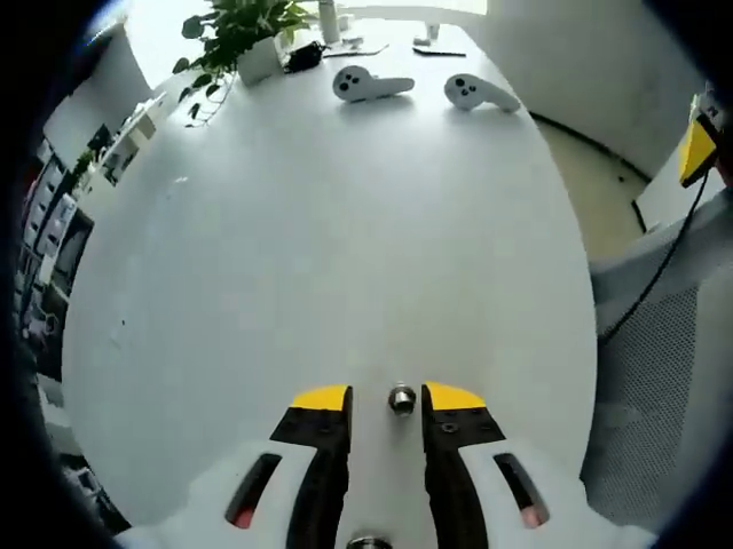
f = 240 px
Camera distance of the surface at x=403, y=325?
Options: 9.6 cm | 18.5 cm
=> 18.5 cm
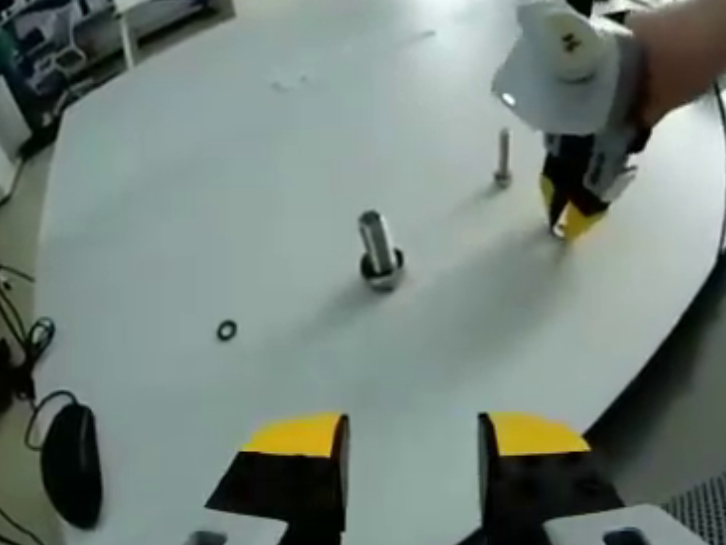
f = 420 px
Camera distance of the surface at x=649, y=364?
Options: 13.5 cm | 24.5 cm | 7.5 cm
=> 24.5 cm
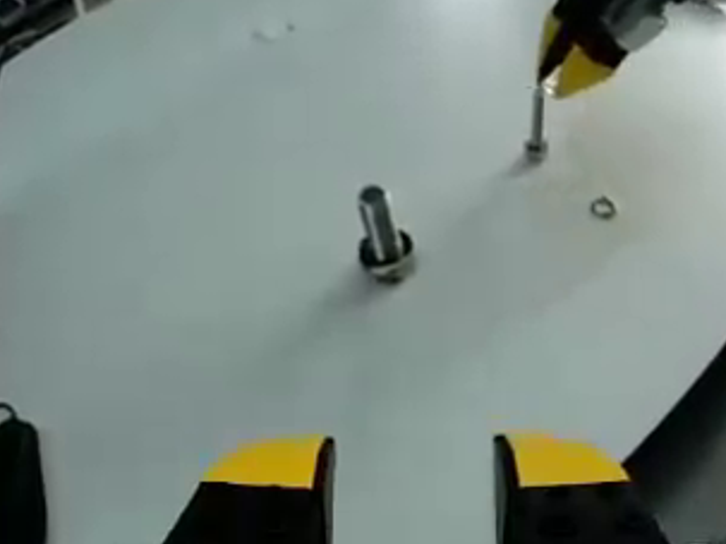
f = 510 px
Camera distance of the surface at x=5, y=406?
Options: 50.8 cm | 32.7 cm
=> 32.7 cm
